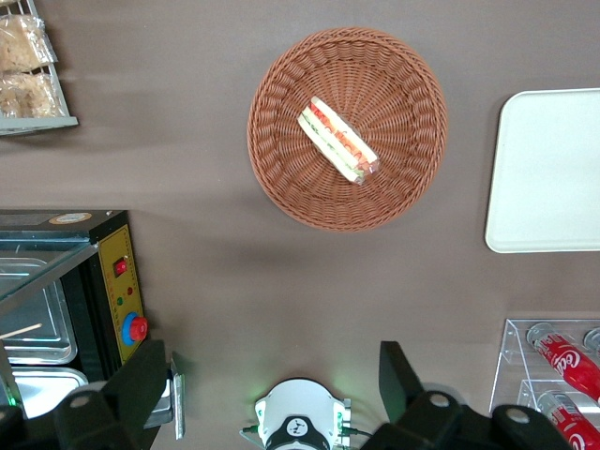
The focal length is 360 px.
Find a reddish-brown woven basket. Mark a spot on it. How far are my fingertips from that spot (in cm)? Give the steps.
Where the fingertips would meet: at (275, 346), depth ≈ 16.3 cm
Reddish-brown woven basket: at (281, 177), depth ≈ 58.8 cm
Ahead = object depth − fingertip depth = 58.8 − 16.3 = 42.5 cm
Right of the fingertips ≈ -2.1 cm
Down from the fingertips ≈ -13.7 cm
Distance = √(ahead² + right² + down²) = √(42.5² + (-2.1)² + (-13.7)²) = 44.7 cm
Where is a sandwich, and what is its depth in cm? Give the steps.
Position in the image: (337, 142)
Edge pixels: (323, 153), (350, 128)
Apparent size = √((350 − 323)² + (153 − 128)²) = 37 px
Actual size ≈ 5.1 cm
Depth = focal length × actual size / apparent size = 360 × 5.1 / 37 = 49.6 cm
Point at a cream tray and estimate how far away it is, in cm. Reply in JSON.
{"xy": [548, 170], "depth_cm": 59.0}
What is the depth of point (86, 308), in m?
0.56
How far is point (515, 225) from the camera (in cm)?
62.2
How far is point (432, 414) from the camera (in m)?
0.10
